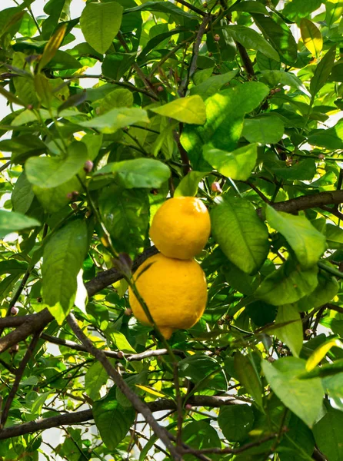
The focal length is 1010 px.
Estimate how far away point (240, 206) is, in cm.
96.6
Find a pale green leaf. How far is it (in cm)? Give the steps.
Position in the image: (240, 233)
Opposite edges: (222, 197), (258, 270)
Size in the image = sqrt((258 - 222)^2 + (270 - 197)^2) = 81 px
Actual size: about 7.6 cm
Distance = focal length * actual size / size in the image = 1010 * 7.6 / 81 = 94.8 cm
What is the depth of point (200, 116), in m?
0.906
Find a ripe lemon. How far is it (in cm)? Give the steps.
Position in the image: (170, 293)
Opposite edges: (151, 257), (187, 327)
Size in the image = sqrt((187 - 151)^2 + (327 - 257)^2) = 79 px
Actual size: about 7.6 cm
Distance = focal length * actual size / size in the image = 1010 * 7.6 / 79 = 97.2 cm
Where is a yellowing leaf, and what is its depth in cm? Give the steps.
Position in the image: (184, 110)
Opposite edges: (150, 109), (205, 111)
Size in the image = sqrt((205 - 150)^2 + (111 - 109)^2) = 55 px
Actual size: about 4.9 cm
Distance = focal length * actual size / size in the image = 1010 * 4.9 / 55 = 90.0 cm
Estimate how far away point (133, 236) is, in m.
0.986
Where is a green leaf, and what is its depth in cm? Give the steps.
Position in the image: (63, 267)
Opposite edges: (58, 323), (73, 220)
Size in the image = sqrt((73 - 58)^2 + (323 - 220)^2) = 104 px
Actual size: about 9.5 cm
Distance = focal length * actual size / size in the image = 1010 * 9.5 / 104 = 92.3 cm
